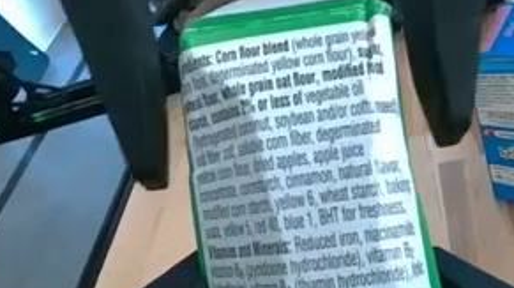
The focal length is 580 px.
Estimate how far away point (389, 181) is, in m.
0.082
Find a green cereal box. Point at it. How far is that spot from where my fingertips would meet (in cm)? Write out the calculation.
Where the fingertips would meet: at (327, 269), depth ≈ 10.9 cm
Green cereal box: at (311, 235), depth ≈ 8.1 cm
Forward = object depth − fingertip depth = 8.1 − 10.9 = -2.8 cm
Right of the fingertips ≈ -0.5 cm
Down from the fingertips ≈ -0.9 cm
Straight-line distance = √(forward² + right² + down²) = √((-2.8)² + (-0.5)² + (-0.9)²) = 3.0 cm
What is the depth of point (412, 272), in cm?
8.1
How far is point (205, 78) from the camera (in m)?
0.087
